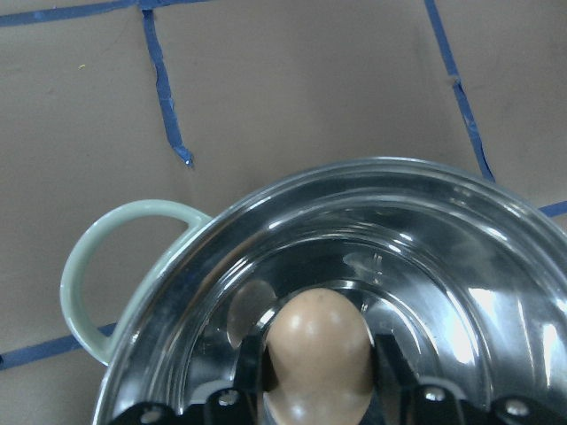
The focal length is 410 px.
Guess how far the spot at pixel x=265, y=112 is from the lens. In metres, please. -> 0.318
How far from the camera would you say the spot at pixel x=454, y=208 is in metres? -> 0.199
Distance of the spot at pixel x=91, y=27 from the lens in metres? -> 0.307
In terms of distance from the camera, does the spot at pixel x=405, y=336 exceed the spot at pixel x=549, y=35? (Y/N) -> N
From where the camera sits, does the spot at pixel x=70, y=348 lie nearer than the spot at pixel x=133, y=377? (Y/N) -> N
